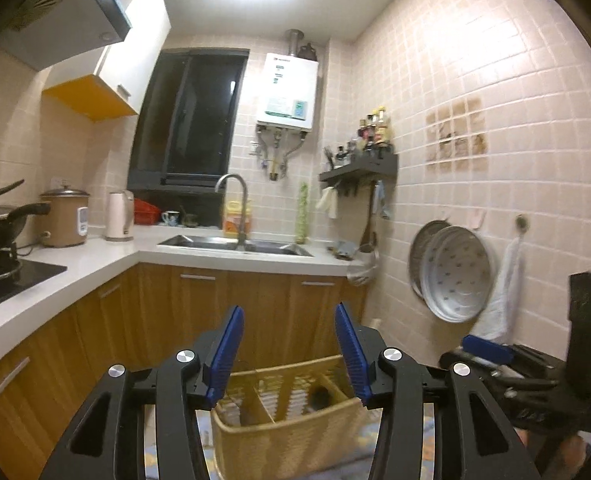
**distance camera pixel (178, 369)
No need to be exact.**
Approximately 7 centimetres.

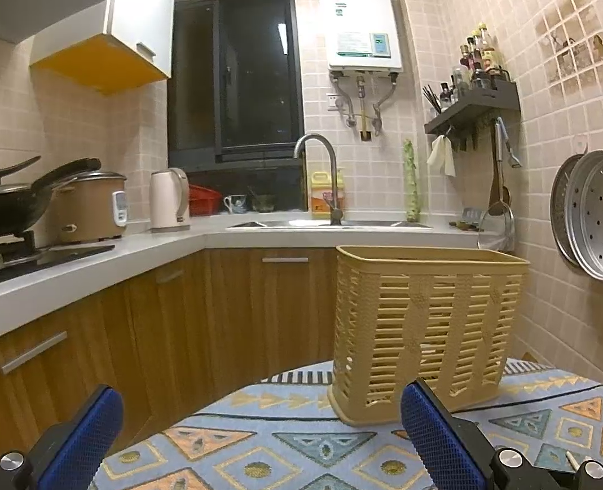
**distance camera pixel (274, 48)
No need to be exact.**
Approximately 161 centimetres.

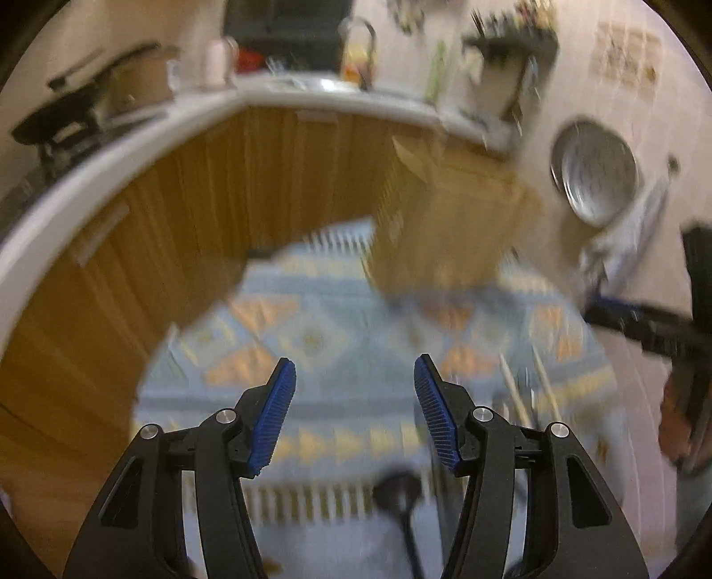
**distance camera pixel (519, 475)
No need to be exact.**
Approximately 18 centimetres.

